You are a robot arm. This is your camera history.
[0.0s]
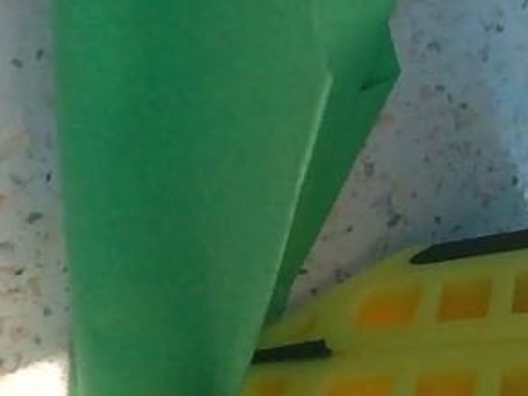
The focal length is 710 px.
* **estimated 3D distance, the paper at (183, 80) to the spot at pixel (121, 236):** 2.4 cm
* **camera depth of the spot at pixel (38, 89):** 9.6 cm
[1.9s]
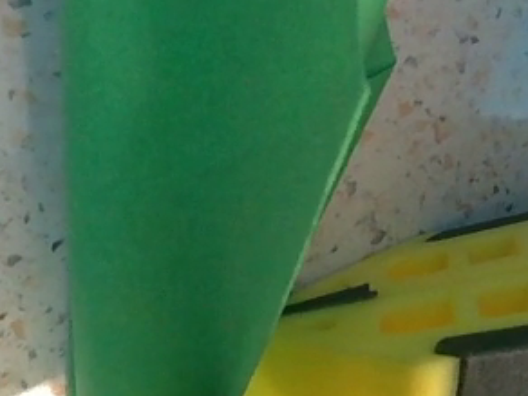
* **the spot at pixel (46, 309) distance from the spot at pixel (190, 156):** 3.3 cm
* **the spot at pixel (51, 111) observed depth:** 9.5 cm
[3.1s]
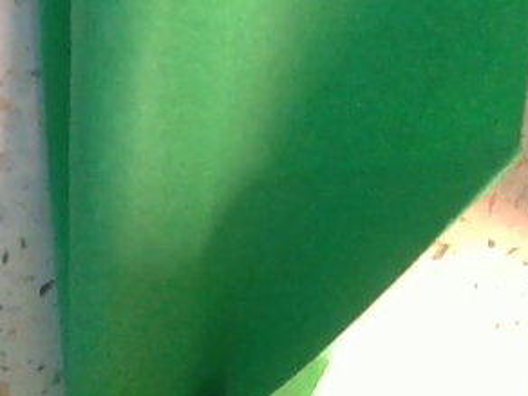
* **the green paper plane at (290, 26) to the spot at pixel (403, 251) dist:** 3.8 cm
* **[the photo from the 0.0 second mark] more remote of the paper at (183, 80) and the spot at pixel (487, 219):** the spot at pixel (487, 219)
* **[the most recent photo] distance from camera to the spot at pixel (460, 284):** 11.0 cm
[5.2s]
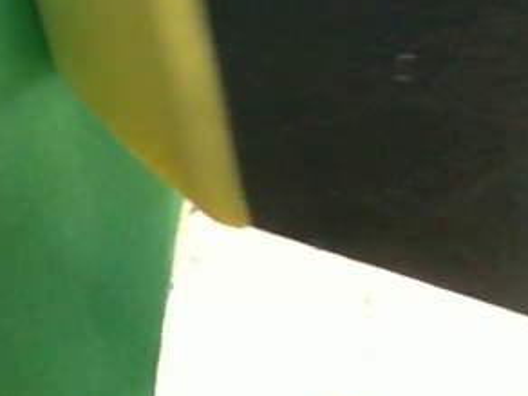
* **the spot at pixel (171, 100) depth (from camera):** 6.9 cm
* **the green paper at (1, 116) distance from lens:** 9.1 cm
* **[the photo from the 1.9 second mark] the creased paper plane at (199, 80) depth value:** 9.0 cm
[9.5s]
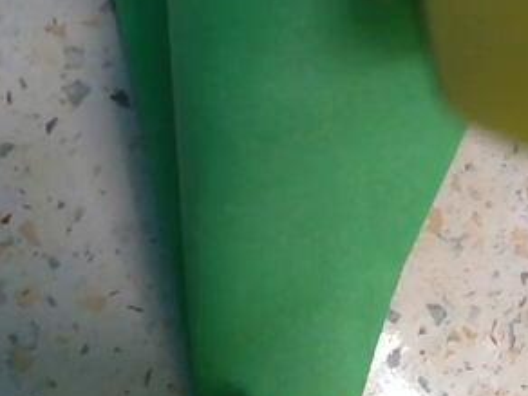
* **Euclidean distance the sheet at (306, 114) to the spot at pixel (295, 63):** 0.7 cm
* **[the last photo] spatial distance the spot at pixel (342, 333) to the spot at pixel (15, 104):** 5.4 cm
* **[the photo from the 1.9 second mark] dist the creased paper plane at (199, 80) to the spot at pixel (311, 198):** 2.1 cm
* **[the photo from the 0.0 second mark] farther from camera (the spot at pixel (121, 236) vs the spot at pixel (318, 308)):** the spot at pixel (318, 308)
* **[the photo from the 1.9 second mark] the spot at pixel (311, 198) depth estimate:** 9.3 cm
